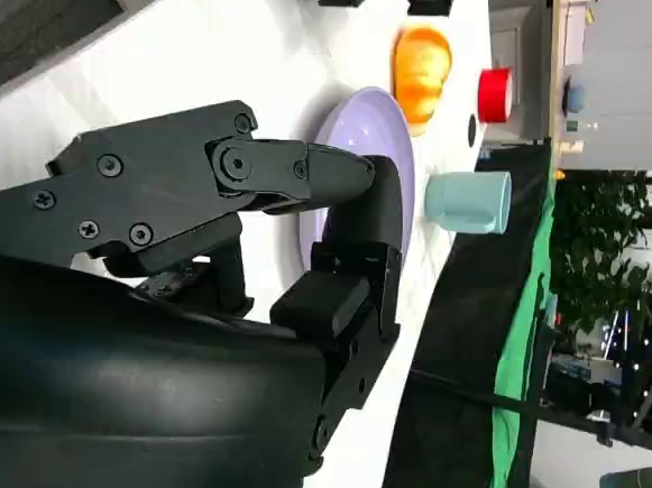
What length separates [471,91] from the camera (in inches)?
29.64

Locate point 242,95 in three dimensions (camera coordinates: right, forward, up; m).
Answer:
(-0.046, 0.246, 0.082)

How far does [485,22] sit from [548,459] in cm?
153.2

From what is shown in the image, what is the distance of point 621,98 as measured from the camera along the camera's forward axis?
2.228 meters

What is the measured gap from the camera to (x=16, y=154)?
0.148 metres

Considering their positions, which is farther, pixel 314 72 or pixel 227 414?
pixel 314 72

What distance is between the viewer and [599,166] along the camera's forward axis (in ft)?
8.477

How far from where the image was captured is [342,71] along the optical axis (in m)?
0.342

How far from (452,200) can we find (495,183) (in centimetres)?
5.3

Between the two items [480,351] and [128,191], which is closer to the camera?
[128,191]

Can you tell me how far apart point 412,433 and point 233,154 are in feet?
2.958

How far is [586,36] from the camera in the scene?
2.062m

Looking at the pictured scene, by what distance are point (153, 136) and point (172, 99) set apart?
0.145 m

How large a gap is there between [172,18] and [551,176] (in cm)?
119.7

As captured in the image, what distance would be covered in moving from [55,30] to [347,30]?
791mm

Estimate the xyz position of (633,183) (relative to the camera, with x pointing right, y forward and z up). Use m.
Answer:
(2.624, 3.703, 0.519)

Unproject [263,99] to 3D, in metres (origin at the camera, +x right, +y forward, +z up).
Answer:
(-0.037, 0.262, 0.086)

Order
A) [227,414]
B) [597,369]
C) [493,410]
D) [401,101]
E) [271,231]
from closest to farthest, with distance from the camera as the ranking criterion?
[227,414] < [271,231] < [401,101] < [493,410] < [597,369]

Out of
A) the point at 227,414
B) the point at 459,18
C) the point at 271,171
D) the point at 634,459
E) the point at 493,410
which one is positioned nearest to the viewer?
the point at 227,414

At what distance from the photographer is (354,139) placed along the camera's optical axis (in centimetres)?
36.5

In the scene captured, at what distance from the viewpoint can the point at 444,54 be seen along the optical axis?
0.431 m

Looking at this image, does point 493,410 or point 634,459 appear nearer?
point 493,410

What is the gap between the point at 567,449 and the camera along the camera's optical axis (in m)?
1.574
